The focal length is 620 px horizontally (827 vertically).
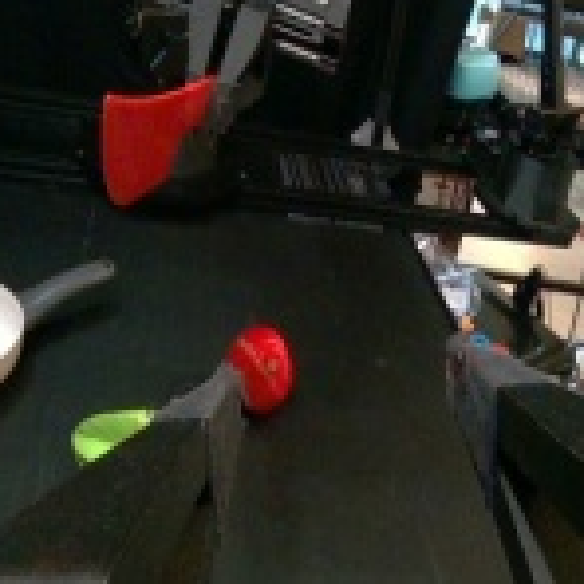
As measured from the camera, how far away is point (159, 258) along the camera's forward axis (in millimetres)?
618

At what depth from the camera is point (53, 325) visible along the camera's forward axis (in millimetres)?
525

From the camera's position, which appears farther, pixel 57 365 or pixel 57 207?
pixel 57 207

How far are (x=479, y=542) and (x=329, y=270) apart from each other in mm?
283

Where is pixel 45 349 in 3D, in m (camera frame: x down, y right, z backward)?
(0.034, -0.194, -0.504)

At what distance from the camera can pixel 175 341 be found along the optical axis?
0.537 meters

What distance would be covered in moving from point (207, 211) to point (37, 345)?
0.243m

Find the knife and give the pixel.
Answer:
(171, 140)

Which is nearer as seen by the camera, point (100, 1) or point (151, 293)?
point (151, 293)

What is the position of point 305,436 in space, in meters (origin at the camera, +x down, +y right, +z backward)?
(0.084, 0.011, -0.484)

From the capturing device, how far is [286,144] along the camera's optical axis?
0.853 meters

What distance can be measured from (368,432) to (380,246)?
250 mm

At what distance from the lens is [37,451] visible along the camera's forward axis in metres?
0.431

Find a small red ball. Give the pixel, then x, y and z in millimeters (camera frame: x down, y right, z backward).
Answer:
[258,368], at (44, -25, -481)

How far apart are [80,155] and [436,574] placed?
52.4 centimetres

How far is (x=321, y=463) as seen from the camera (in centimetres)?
46.7

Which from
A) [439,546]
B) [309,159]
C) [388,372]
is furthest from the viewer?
[309,159]

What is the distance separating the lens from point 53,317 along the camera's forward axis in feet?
1.720

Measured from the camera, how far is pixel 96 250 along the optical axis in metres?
0.610

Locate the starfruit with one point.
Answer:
(116, 432)
